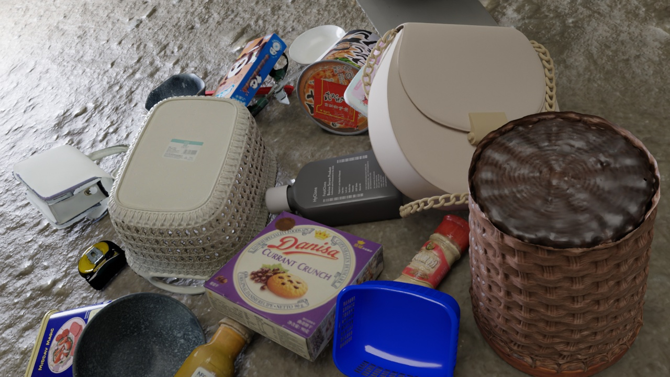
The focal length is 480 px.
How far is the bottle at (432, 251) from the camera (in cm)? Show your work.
Opposite edges: (464, 219), (413, 284)
Real size ≈ 9.0 cm
Size in the image = √((464 − 413)² + (284 − 219)²) = 83 px
Depth = focal length × real size / size in the image = 480 × 9.0 / 83 = 52.0 cm
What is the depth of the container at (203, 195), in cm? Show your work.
Opposite edges: (192, 96), (192, 295)
Real size ≈ 26.0 cm
Size in the image = 295 − 96 = 199 px
Depth = focal length × real size / size in the image = 480 × 26.0 / 199 = 62.7 cm
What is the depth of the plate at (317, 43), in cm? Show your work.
Opposite edges: (296, 62), (337, 26)
Real size ≈ 9.6 cm
Size in the image = √((337 − 296)² + (62 − 26)²) = 55 px
Depth = focal length × real size / size in the image = 480 × 9.6 / 55 = 83.8 cm
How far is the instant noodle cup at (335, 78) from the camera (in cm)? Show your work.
Opposite edges: (353, 29), (353, 135)
Real size ≈ 15.4 cm
Size in the image = 135 − 29 = 106 px
Depth = focal length × real size / size in the image = 480 × 15.4 / 106 = 69.7 cm
